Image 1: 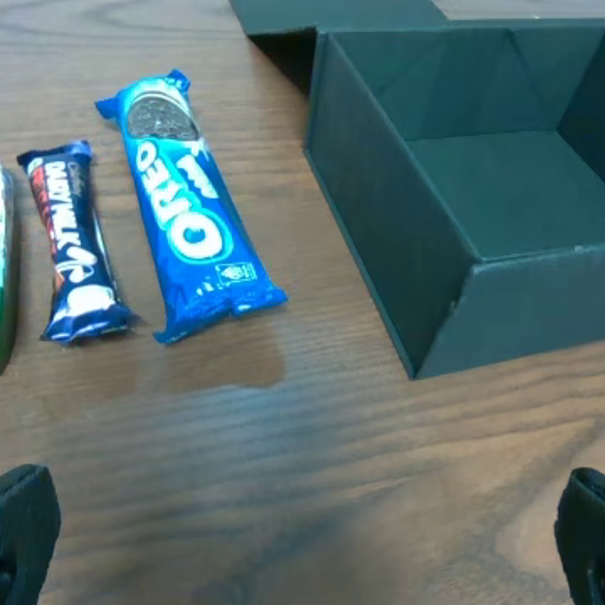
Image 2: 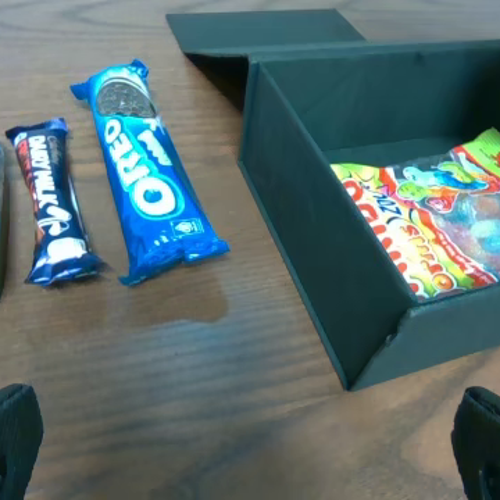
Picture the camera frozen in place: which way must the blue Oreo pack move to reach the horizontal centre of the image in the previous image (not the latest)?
right
